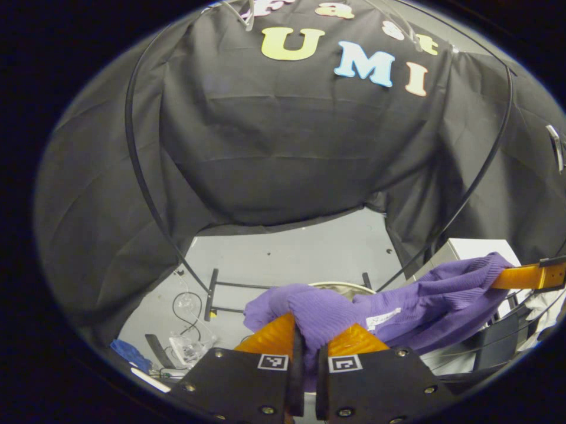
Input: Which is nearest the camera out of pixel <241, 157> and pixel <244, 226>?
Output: pixel <241, 157>
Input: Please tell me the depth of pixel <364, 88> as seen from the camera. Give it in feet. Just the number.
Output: 2.5
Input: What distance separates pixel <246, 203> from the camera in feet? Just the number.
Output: 4.1
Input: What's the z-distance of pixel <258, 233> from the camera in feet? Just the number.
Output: 4.3
